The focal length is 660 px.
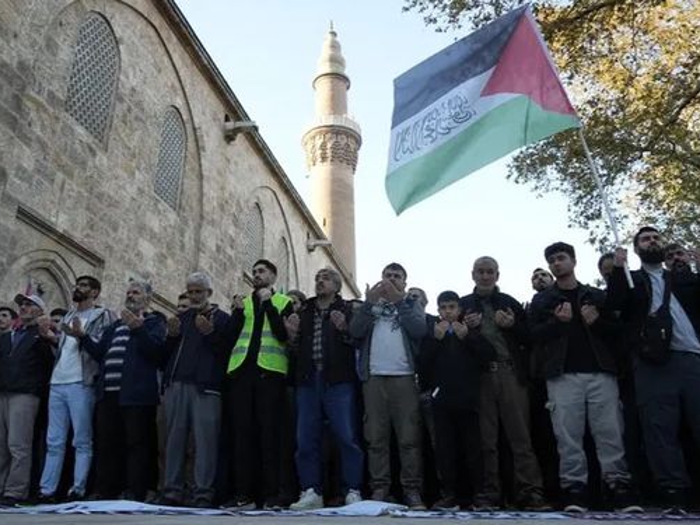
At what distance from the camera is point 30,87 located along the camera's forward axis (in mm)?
9387

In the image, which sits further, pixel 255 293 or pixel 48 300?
pixel 48 300

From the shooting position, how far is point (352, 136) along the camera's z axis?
103 ft

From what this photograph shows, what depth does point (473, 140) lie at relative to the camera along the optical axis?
5015 millimetres

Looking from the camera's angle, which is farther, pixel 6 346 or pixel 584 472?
pixel 6 346

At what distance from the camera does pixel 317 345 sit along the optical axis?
4951mm

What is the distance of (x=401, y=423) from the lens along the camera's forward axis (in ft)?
15.2

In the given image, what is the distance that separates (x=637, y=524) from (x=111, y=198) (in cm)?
1026

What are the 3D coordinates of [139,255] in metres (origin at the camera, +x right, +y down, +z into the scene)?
(-3.92, -0.13, 12.04)

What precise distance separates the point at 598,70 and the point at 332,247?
18.0m

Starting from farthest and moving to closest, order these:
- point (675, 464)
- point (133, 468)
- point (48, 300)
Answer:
point (48, 300) > point (133, 468) > point (675, 464)

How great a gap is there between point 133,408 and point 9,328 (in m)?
1.73

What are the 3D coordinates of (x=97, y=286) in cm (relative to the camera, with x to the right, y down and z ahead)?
(-221, 21, 566)

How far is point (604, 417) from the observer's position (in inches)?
166

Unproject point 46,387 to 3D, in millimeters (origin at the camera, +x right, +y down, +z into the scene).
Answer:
(-2560, 1052, 5439)

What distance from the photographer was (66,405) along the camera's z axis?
5.25 m

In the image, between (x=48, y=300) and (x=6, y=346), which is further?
(x=48, y=300)

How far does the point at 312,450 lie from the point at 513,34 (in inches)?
139

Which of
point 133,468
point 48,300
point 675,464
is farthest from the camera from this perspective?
point 48,300

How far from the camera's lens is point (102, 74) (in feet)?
37.7

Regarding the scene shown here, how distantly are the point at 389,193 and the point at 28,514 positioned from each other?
3245 mm

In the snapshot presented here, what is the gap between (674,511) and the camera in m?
3.60

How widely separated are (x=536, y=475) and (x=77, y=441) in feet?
11.3
